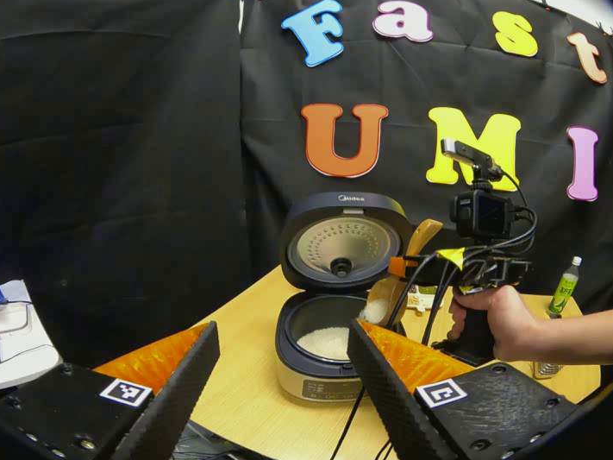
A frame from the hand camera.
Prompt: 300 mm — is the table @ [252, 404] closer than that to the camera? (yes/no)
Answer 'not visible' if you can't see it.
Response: No

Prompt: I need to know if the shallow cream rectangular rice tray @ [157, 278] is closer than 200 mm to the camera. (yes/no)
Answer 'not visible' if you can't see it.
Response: not visible

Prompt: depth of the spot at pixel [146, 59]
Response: 632 mm

